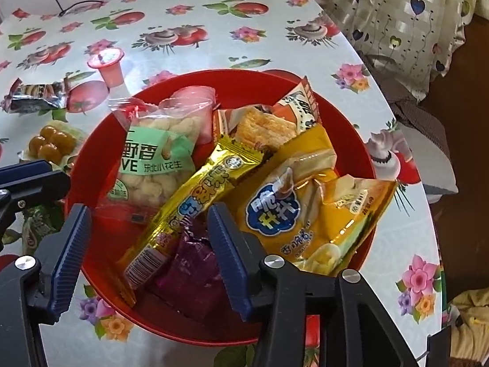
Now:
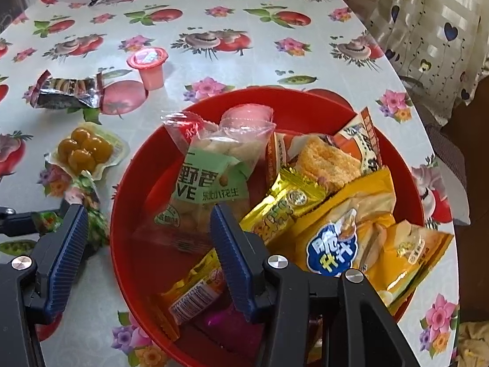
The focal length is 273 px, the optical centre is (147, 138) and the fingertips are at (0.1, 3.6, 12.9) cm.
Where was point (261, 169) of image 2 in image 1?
[205, 143]
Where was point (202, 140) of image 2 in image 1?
[141, 119]
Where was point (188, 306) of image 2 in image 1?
[139, 269]
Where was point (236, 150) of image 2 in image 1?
[177, 126]
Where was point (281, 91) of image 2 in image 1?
[224, 72]
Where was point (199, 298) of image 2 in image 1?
[148, 262]
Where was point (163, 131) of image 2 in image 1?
[112, 117]
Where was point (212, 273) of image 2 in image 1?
[159, 238]
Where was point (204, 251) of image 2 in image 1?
[153, 220]
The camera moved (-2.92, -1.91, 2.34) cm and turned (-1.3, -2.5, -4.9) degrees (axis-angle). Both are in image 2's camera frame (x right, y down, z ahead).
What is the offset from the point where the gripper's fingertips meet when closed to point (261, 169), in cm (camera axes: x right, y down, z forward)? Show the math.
Match in image 1: (205, 143)
Lens distortion: too large to triangulate
Depth ≈ 20.9 cm
Right of the camera ≈ 9.3 cm
Down from the camera ≈ 2.5 cm
Offset = (right, down, depth) − fingertips = (9.3, 2.5, 20.9) − (0.1, 3.6, 12.9) = (9.2, -1.1, 8.0) cm
Between the fingers? no
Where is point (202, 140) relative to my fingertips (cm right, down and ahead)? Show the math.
Match in image 1: (141, 119)
Lens distortion: small
Without the rotation = (141, 119) rotated by (1.3, 2.5, 4.9) degrees = (155, 113)
Disparity in x = 155 − 202 = -47 px
Pixels from centre = 155 − 147 = 8 px
Depth = (focal length × move right − pixels from centre × move ahead) ÷ disparity = (273 × (-2.92) − 8 × 2.34) ÷ (-47) = (-797.16 − 18.72) ÷ (-47) = -815.88 ÷ (-47) = 17.4 cm
Right of the camera = (x − centre x) × depth ÷ focal length = (202 − 147) × 17.4 ÷ 273 = 3.5 cm
Down from the camera = (y − centre y) × depth ÷ focal length = (140 − 138) × 17.4 ÷ 273 = 0.1 cm
Offset = (right, down, depth) − fingertips = (3.5, 0.1, 17.4) − (0.1, 3.6, 12.9) = (3.4, -3.5, 4.5) cm
Between the fingers? no
